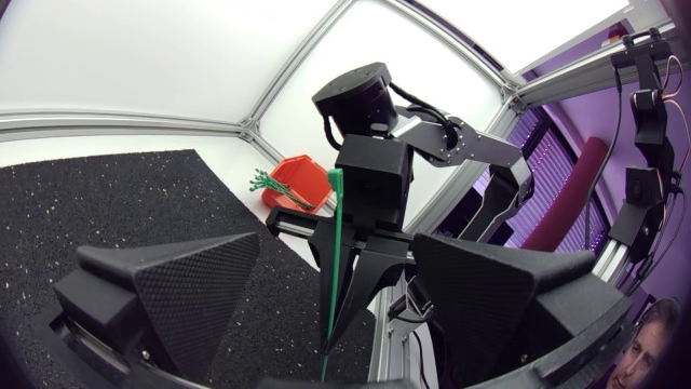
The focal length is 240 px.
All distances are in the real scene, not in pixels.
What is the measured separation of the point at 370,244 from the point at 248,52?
698 mm

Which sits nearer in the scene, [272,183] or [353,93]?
[353,93]

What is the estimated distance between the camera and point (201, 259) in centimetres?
6.7

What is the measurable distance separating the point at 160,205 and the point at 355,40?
814 millimetres

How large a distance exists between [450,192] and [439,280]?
29.87 inches

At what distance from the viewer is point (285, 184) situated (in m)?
0.746

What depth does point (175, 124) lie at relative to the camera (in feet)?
1.737

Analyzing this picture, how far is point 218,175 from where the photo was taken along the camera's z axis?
558mm

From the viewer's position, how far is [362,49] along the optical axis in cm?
80.5

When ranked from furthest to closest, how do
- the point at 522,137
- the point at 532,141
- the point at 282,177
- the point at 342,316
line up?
the point at 522,137, the point at 532,141, the point at 282,177, the point at 342,316

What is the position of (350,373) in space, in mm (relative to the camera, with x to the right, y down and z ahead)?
(24, 311, 295)

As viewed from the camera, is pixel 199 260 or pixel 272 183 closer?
pixel 199 260

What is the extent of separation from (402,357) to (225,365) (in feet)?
1.093

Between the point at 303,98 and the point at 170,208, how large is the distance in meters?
0.648

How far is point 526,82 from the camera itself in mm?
578

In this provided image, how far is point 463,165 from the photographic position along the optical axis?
739 millimetres

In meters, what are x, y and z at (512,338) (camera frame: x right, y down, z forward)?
(0.047, 0.043, 0.041)

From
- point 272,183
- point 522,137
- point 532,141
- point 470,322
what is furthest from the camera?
point 522,137

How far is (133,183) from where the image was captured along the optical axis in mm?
312

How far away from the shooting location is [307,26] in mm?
763

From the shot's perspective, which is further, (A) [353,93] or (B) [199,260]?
(A) [353,93]

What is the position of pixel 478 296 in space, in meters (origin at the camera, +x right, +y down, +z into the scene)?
(0.044, 0.037, 0.059)

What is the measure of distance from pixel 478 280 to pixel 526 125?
3.013 m
